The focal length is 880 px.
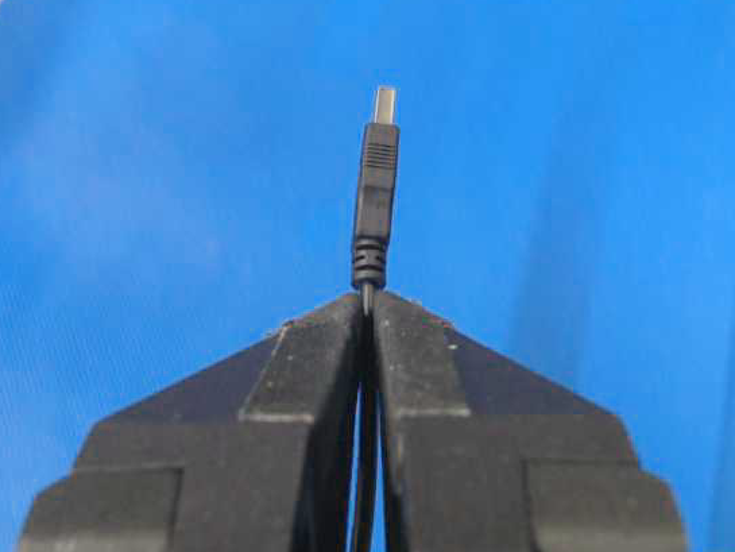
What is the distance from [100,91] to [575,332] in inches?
6.45

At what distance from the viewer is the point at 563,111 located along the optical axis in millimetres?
273

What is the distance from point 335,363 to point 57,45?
0.220m

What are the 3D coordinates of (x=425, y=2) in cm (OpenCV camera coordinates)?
(2.0, -9.3, 29.6)

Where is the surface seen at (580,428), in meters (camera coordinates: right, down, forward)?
(0.019, 0.014, 0.080)

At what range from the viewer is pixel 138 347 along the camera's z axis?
235mm

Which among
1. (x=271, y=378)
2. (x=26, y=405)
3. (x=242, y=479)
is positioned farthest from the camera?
(x=26, y=405)

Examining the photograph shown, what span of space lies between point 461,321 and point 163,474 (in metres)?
0.171

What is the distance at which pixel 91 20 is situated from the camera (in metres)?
0.292

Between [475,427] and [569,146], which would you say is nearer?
[475,427]

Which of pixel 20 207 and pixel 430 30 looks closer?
pixel 20 207

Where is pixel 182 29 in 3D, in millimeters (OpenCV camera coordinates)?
(-61, -82, 290)

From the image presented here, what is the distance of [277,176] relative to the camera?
261 mm

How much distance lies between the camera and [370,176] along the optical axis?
165 millimetres

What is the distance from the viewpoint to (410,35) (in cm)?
28.8

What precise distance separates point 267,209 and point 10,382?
84 mm

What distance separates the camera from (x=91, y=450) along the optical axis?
7.7cm

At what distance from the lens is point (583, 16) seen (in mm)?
292

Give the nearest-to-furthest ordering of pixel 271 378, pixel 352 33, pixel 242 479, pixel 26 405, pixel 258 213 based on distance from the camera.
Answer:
1. pixel 242 479
2. pixel 271 378
3. pixel 26 405
4. pixel 258 213
5. pixel 352 33

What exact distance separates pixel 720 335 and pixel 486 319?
6.3 centimetres

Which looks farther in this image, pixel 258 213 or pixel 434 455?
pixel 258 213

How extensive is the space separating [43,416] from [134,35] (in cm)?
13.1

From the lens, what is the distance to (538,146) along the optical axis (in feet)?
0.872
